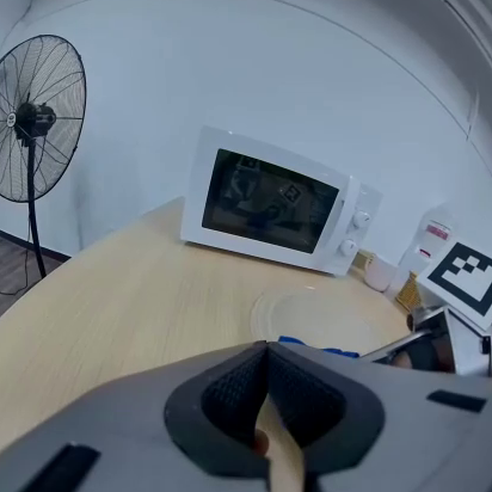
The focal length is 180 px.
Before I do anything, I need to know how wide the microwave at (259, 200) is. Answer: 23.4 centimeters
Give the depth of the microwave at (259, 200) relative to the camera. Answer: 36.8 centimeters
